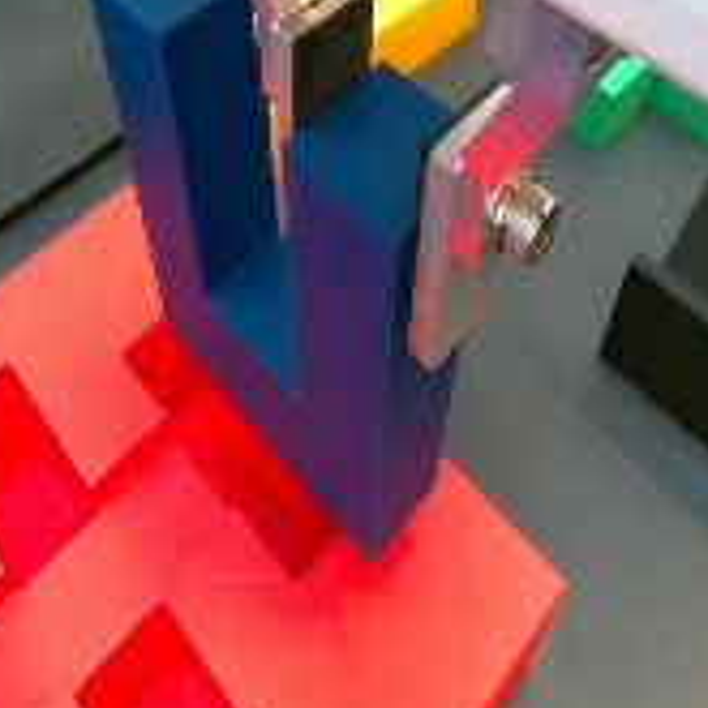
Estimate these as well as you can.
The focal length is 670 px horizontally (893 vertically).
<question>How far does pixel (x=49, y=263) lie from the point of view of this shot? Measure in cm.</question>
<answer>28.7 centimeters</answer>
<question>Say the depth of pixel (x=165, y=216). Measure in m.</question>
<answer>0.196 meters</answer>
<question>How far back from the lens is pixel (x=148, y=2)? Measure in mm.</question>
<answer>158 millimeters</answer>
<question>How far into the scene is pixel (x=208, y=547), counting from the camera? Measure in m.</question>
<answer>0.224 meters</answer>
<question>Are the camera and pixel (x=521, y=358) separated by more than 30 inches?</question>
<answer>No</answer>
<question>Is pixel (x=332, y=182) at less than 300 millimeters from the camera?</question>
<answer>Yes</answer>
